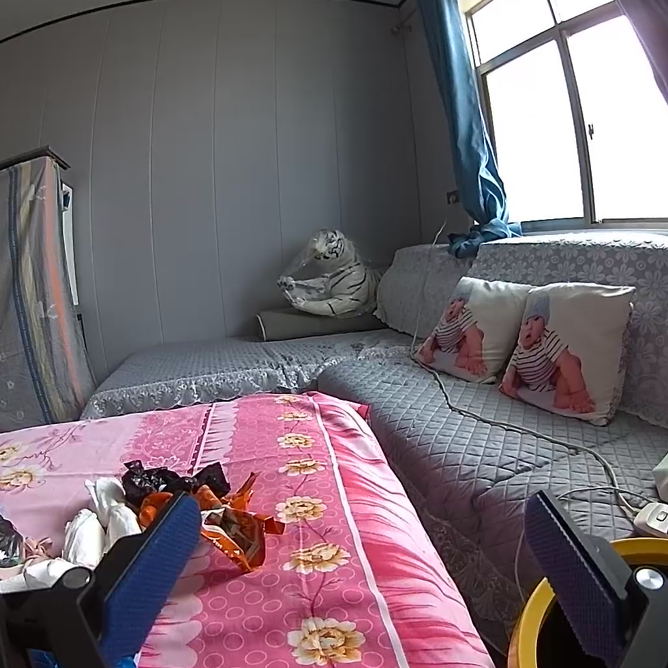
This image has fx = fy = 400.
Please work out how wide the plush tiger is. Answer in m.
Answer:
approximately 0.52 metres
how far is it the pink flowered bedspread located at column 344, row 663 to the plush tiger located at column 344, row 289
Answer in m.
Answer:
approximately 2.18 metres
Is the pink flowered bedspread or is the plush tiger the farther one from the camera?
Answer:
the plush tiger
